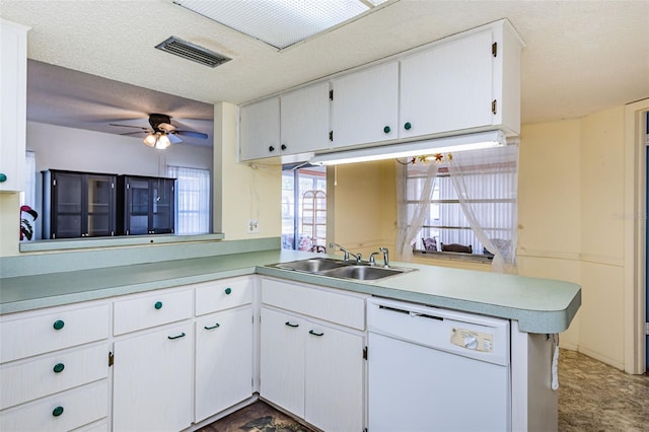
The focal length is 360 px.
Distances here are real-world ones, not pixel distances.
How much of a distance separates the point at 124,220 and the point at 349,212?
123 inches

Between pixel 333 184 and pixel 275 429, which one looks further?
pixel 333 184

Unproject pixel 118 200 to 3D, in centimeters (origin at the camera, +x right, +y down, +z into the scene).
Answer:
(-288, -22, 508)

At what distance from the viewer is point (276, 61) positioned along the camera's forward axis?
2.12 meters

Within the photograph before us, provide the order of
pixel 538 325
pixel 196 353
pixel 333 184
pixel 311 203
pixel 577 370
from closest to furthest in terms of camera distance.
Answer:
1. pixel 538 325
2. pixel 196 353
3. pixel 577 370
4. pixel 333 184
5. pixel 311 203

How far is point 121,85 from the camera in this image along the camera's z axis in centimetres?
325

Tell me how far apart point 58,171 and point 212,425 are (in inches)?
157

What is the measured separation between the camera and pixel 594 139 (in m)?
3.17

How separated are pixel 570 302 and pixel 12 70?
2659 mm

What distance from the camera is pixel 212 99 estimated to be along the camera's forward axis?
2855mm

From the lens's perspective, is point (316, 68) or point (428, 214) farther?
point (428, 214)

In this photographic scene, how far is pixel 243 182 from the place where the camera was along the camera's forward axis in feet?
10.2

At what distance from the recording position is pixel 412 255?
4.55 m

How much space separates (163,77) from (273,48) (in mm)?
863

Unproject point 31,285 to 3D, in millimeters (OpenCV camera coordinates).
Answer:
(-1384, 329, 1724)

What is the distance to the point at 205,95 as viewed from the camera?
275cm

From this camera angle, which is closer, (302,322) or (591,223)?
(302,322)

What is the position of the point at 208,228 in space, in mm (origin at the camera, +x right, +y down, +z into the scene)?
(-2139, 234, 6715)

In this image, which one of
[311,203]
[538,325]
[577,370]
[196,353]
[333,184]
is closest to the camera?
[538,325]

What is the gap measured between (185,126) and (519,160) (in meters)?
4.11

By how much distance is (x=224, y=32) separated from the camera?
1.78 metres

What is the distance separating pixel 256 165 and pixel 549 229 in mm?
2833

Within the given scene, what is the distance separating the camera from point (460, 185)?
4062 millimetres
